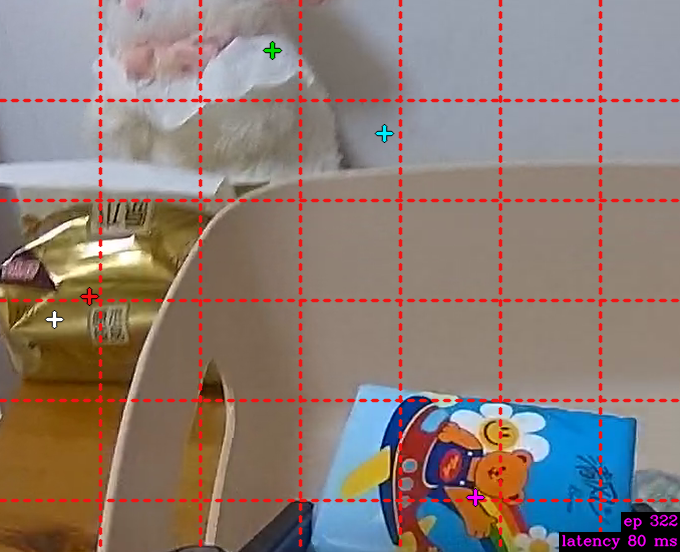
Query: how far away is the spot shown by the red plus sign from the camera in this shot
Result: 353 mm.
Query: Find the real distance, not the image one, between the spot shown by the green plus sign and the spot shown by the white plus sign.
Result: 183 mm.
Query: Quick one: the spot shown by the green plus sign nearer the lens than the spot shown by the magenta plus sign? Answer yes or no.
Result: No.
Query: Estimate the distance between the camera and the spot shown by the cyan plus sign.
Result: 538 mm.
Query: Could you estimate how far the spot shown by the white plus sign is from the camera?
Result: 353 mm.
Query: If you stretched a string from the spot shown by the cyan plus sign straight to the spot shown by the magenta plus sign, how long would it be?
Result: 426 mm.
